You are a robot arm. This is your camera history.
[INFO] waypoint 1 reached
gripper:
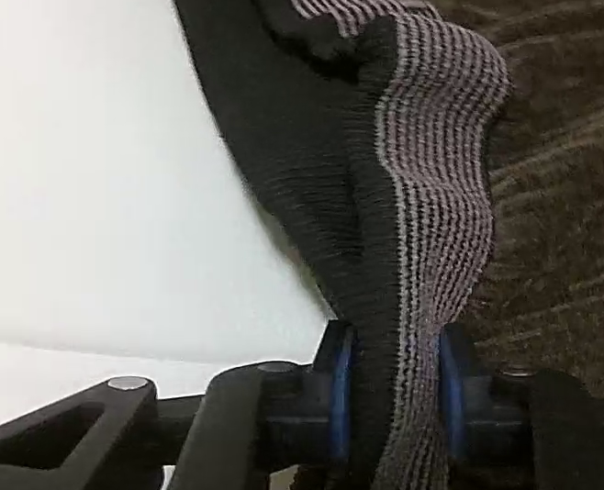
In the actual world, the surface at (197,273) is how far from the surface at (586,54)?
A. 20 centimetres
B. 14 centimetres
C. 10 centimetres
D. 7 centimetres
B
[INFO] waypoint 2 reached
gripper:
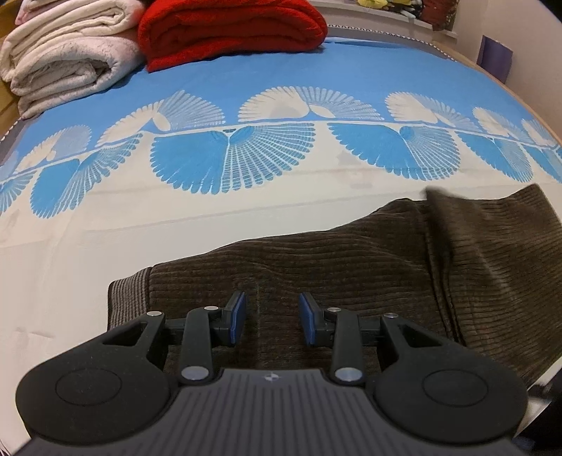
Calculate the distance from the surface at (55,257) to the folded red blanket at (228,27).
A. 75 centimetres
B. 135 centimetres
A
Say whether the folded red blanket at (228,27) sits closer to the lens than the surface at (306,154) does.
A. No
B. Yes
A
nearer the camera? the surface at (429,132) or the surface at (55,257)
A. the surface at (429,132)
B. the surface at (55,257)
B
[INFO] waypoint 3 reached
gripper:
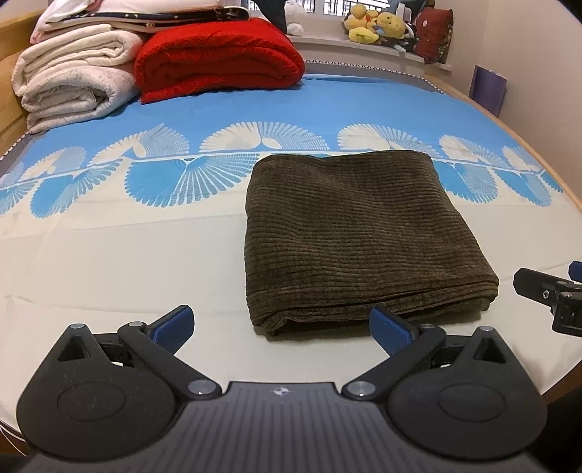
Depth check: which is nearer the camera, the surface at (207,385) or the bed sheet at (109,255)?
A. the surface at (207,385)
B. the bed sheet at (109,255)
A
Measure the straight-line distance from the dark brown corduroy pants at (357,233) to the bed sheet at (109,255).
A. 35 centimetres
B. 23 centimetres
A
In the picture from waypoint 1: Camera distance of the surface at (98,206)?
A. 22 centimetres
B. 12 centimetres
A
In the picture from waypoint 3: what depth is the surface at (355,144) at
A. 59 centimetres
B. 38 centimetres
A
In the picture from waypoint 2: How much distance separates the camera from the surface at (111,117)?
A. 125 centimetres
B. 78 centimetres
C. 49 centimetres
C
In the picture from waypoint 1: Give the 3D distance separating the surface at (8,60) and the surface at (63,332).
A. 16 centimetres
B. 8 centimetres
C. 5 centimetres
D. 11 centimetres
D
